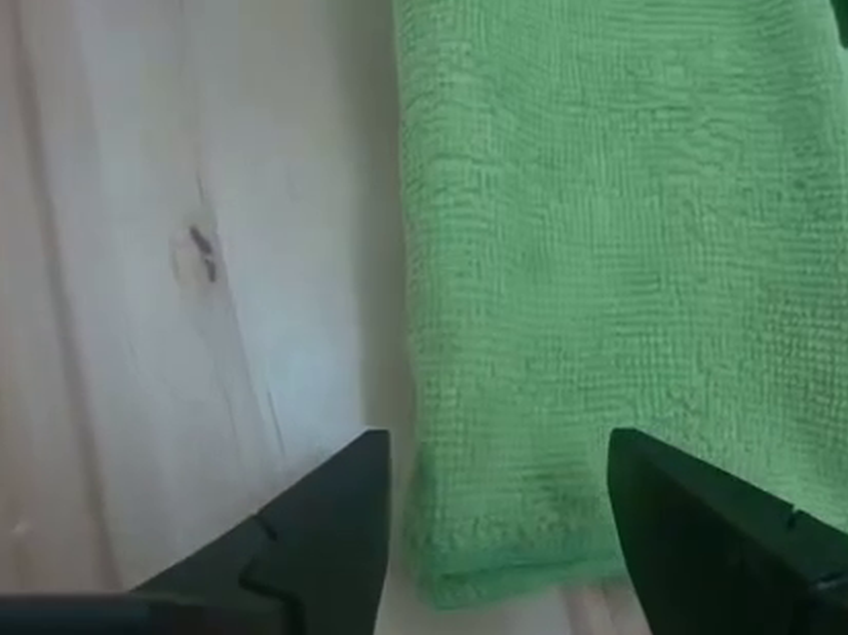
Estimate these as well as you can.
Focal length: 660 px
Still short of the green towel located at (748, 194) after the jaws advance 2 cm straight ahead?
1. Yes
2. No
1

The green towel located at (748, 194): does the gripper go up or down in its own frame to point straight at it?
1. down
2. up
2

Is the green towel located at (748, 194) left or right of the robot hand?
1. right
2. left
1

